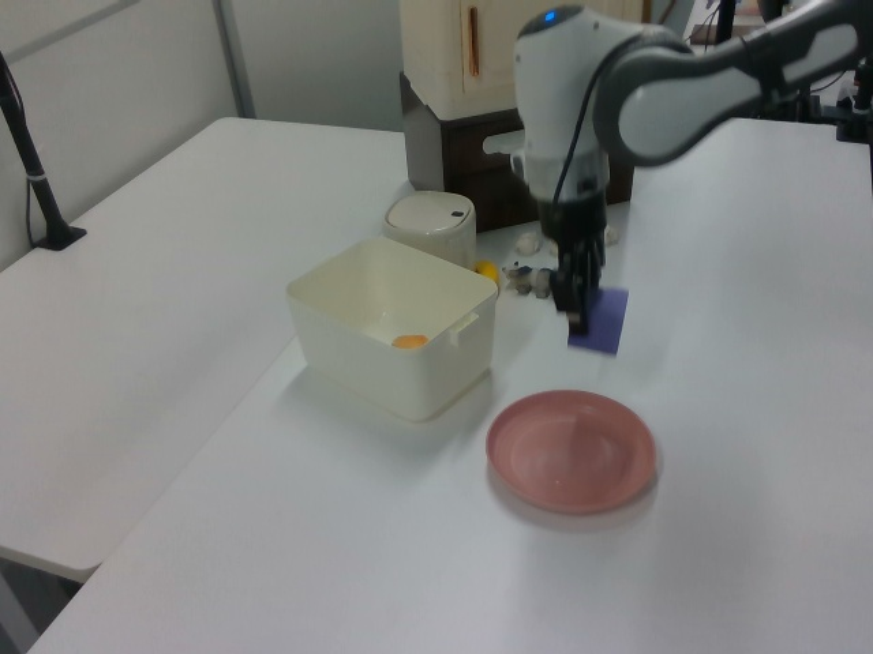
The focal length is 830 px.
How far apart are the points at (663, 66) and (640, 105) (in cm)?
3.9
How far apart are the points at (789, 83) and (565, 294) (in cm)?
31.2
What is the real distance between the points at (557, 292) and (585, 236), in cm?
6.9
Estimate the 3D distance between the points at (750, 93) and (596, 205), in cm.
21.2
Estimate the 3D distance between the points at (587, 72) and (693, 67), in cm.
12.4
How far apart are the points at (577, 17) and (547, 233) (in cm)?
23.2
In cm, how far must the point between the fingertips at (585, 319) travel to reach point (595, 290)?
3.7
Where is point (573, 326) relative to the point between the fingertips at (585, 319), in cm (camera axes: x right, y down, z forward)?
-2.1, 0.8, -3.5
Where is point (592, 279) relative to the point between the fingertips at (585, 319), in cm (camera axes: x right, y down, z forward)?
0.8, -4.8, -0.2
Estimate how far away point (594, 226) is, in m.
0.907
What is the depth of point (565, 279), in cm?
90.6
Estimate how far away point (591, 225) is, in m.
0.905
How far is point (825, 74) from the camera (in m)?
0.722
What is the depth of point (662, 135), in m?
0.740
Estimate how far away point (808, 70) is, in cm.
71.9
